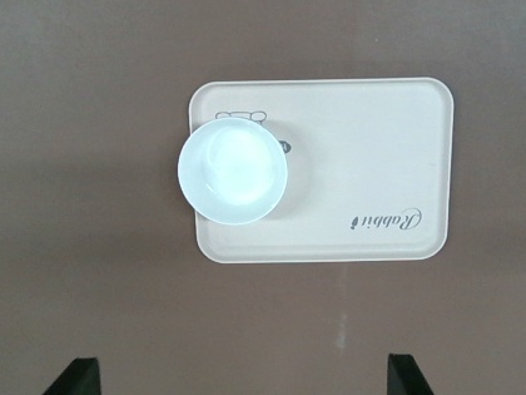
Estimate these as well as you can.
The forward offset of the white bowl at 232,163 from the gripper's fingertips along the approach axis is 40.8 centimetres.
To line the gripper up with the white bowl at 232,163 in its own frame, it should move 4.2 centimetres to the left and 4.7 centimetres up.
